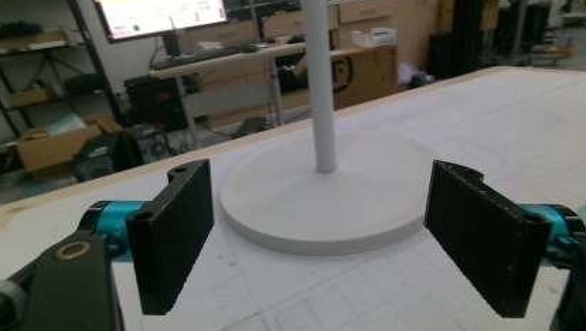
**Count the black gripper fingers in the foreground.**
Two gripper fingers.

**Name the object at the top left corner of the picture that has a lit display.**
It is a computer monitor.

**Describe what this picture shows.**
A white stand with a round base and an upright pole sits on a white tabletop between two black gripper fingers, with a cluttered room of desks, boxes and a monitor behind it.

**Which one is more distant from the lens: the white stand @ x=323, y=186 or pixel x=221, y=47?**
Pixel x=221, y=47.

